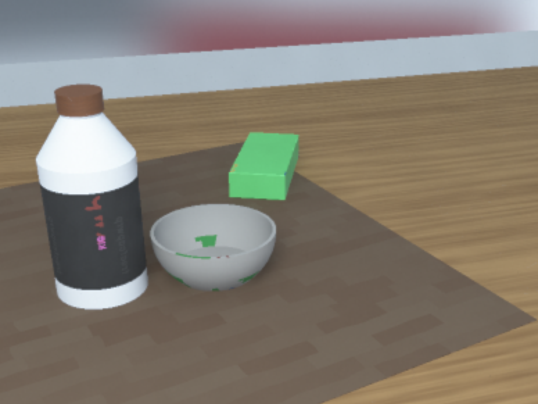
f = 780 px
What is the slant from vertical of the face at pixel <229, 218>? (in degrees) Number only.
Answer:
13
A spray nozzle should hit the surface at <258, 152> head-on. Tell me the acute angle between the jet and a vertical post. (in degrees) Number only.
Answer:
0
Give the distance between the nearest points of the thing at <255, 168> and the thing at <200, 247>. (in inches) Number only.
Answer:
3.7
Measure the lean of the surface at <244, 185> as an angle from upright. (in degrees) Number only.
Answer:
0
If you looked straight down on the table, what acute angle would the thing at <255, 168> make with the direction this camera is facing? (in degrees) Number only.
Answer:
9
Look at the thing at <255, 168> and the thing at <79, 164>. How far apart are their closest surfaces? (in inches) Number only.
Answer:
5.9
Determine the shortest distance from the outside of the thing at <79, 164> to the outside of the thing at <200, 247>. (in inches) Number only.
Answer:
0.2
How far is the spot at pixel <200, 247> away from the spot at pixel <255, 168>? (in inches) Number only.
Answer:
5.1
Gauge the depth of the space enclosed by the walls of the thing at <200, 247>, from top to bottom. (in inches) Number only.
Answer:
1.2
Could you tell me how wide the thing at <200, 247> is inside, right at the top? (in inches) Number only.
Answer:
3.4
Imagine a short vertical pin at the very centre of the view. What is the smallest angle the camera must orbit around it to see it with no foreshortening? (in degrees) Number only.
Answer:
24
